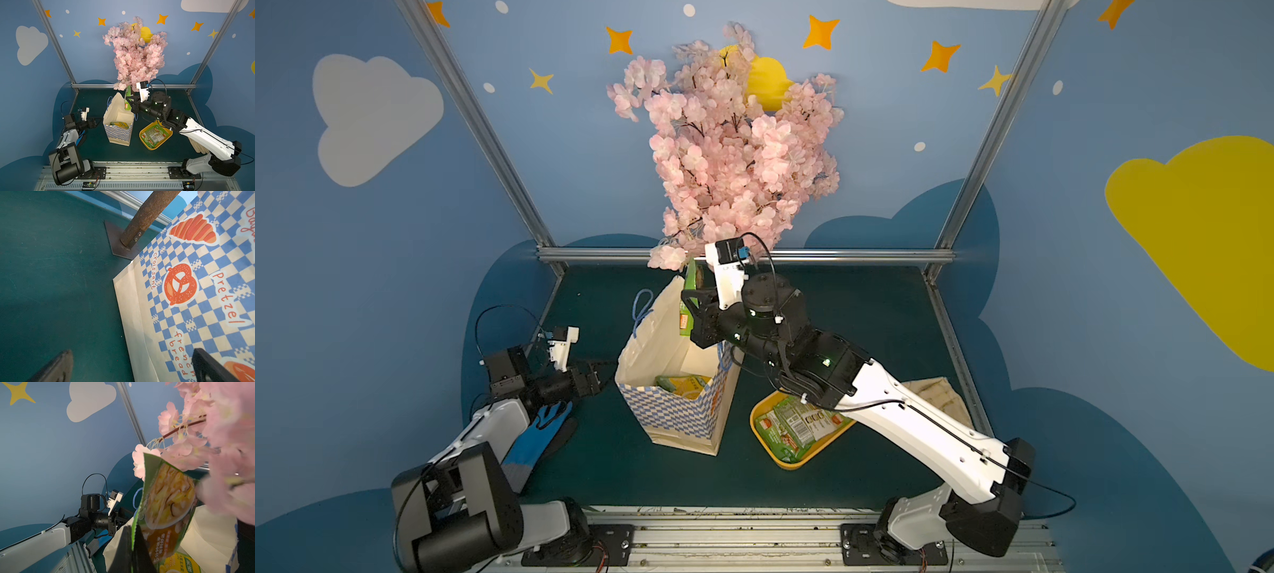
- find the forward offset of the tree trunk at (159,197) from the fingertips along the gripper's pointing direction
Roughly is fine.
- 12 inches
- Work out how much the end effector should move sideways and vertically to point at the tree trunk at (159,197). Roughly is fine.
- Right by 3 inches / up by 5 inches
